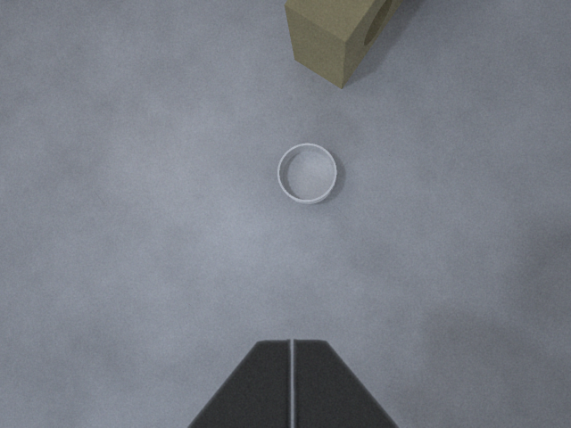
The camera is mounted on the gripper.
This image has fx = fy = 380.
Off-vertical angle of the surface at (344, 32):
89°
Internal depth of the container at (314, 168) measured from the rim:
1.7 centimetres
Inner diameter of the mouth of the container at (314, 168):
4.1 centimetres
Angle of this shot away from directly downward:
8°
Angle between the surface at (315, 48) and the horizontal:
90°
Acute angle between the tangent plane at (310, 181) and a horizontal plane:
0°
